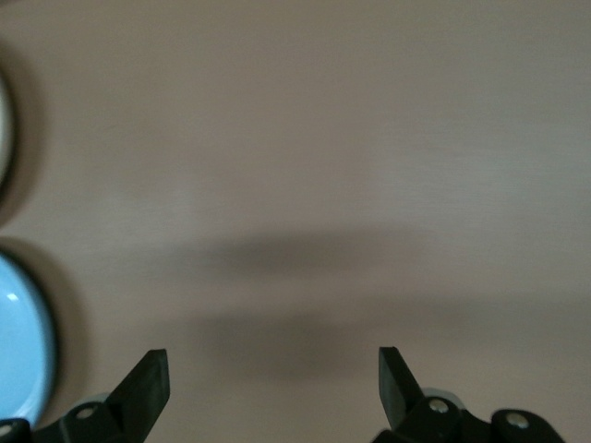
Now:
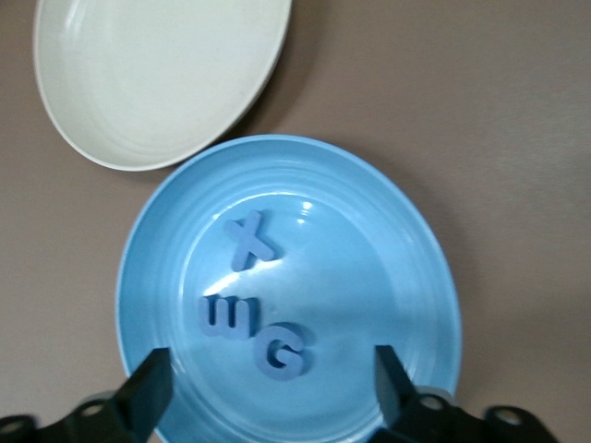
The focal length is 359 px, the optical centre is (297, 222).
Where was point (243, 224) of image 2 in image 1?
out of view
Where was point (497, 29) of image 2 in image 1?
[135, 207]
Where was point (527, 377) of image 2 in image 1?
hidden
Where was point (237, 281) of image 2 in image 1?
out of view
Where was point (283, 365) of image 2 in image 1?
out of view
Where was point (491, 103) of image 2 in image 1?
[124, 251]
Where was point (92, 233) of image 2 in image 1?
out of view
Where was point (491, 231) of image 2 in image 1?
[110, 326]
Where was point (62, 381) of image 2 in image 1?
out of view
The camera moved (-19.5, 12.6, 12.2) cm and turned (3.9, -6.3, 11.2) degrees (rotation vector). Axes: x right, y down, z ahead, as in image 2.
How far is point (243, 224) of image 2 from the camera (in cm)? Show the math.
Same point in image 1: out of view, so can't triangulate
Estimated depth ≈ 21.7 cm
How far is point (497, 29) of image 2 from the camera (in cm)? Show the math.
Same point in image 1: (135, 207)
Lens distortion: small
Corrected for the turn = (135, 207) rotated by (-3.9, 6.3, -11.2) degrees = (182, 258)
Shift in x = 182 − 497 = -315 px
Pixels from centre = 182 − 297 = -115 px
Depth = (focal length × move right − pixels from centre × move ahead) / shift = (359 × (-19.5) − (-115) × 12.2) / (-315) = (-7000.5 − (-1403)) / (-315) = -5597.5 / (-315) = 17.8 cm
